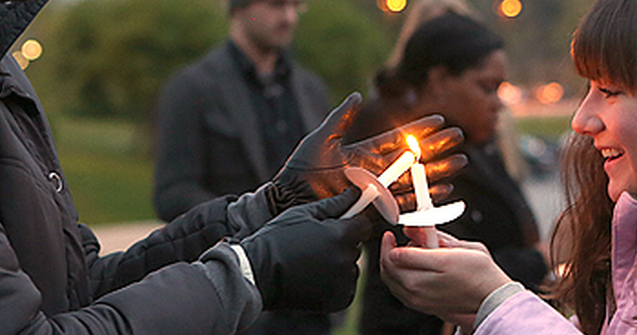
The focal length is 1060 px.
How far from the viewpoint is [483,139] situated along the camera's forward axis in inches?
148

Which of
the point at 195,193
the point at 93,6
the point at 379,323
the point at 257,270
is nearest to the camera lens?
the point at 257,270

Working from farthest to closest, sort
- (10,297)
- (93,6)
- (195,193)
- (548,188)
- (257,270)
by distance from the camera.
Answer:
(548,188), (93,6), (195,193), (257,270), (10,297)

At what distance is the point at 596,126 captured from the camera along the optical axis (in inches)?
72.0

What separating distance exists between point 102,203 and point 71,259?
14.7 meters

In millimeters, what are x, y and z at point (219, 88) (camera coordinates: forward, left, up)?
(4252, 399, 319)

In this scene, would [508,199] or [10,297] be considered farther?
[508,199]

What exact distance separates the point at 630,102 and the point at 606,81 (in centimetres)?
6

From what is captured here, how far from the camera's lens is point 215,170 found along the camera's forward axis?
13.7 feet

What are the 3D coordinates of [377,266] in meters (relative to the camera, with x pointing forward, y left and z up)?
(3.44, -0.19, -0.32)

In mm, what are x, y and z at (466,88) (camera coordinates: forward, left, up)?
(3822, -537, 287)

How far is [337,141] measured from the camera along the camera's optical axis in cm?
198

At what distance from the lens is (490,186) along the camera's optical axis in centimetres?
355

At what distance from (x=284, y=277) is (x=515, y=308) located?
395mm

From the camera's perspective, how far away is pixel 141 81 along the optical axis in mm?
15839

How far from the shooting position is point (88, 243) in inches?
83.1

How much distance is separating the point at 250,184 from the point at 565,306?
2.01m

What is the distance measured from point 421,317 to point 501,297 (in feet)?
5.22

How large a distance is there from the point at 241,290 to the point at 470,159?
2.08 meters

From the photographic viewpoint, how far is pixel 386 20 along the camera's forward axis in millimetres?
14397

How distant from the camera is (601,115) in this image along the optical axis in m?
1.82

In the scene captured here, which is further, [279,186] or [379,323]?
[379,323]

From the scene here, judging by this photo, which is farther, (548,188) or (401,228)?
(548,188)
